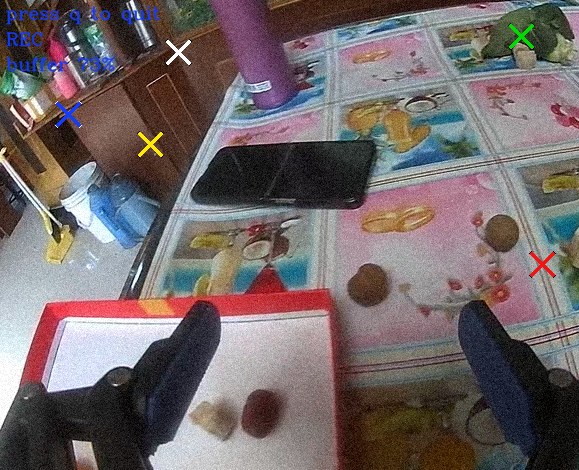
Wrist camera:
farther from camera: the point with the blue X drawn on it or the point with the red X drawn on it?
The point with the blue X drawn on it.

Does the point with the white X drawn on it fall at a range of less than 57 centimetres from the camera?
No.

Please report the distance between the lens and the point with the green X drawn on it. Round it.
31 centimetres.

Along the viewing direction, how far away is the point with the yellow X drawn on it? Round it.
141 centimetres.

